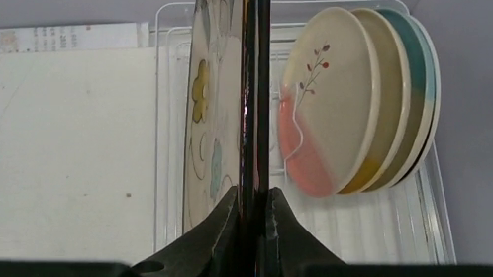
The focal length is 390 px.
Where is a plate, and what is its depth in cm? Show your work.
Position in the image: (330, 85)
Opposite edges: (320, 196), (339, 8)
Span in pixels = sqrt((339 - 320)^2 + (196 - 8)^2) = 189 px
Physical span: about 20.1 cm
Depth = focal length * physical span / span in pixels = 390 * 20.1 / 189 = 41.5 cm
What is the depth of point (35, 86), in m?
0.544
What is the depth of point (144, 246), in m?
0.494
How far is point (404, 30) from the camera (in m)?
0.373
